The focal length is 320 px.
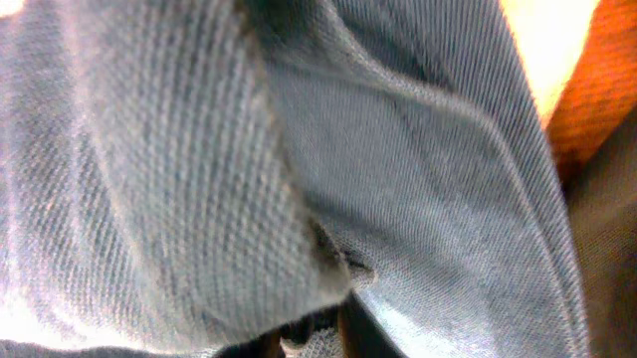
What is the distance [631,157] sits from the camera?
0.085 m

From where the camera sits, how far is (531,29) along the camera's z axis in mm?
84

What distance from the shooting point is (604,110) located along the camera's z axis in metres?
0.090

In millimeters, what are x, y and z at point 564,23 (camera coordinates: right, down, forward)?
(65, -40, 83)

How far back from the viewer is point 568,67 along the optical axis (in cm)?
8.7

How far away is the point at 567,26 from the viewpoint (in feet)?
0.274

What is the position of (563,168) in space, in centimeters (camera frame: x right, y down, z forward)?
(7.5, -0.3, 9.7)

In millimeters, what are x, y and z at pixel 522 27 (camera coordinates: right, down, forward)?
(55, -40, 84)

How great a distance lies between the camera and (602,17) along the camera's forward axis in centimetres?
8.2

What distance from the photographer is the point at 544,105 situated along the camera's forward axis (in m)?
0.091

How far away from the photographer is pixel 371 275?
9.7cm

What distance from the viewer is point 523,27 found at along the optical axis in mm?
84
